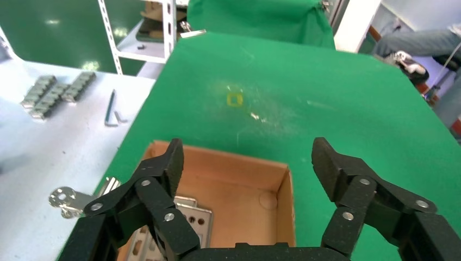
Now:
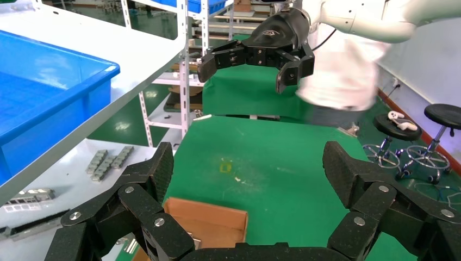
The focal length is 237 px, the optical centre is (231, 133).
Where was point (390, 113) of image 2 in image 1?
[398, 53]
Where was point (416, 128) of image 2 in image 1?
[424, 71]
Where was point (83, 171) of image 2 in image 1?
[18, 104]
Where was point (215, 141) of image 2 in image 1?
[214, 63]
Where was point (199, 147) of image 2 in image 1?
[193, 71]
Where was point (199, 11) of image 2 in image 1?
out of view
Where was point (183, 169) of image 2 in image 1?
[172, 101]
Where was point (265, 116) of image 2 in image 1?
hidden
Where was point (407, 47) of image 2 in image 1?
out of view
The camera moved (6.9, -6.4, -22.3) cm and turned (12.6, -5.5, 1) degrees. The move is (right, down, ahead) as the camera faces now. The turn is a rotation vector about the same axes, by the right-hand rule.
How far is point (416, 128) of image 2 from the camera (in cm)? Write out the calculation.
In image 1: (424, 71)
Lens distortion: small
Corrected for the turn = (424, 71) rotated by (-12.6, 5.5, -1) degrees = (456, 118)
Shift in x = 456 - 416 = 40 px
Pixels from centre = 456 - 231 = 225 px
Depth = (focal length × move right - pixels from centre × move ahead) / shift = (237 × 6.9 - 225 × (-22.3)) / 40 = (1635.3 - (-5017.5)) / 40 = 6652.8 / 40 = 166.3 cm
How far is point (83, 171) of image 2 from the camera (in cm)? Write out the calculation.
In image 1: (18, 104)
Lens distortion: small
Corrected for the turn = (18, 104) rotated by (-12.6, 5.5, -1) degrees = (56, 160)
Shift in x = 56 - 83 = -27 px
Pixels from centre = 56 - 231 = -175 px
Depth = (focal length × move right - pixels from centre × move ahead) / shift = (237 × 6.9 - (-175) × (-22.3)) / (-27) = (1635.3 - 3902.5) / (-27) = -2267.2 / (-27) = 84.0 cm
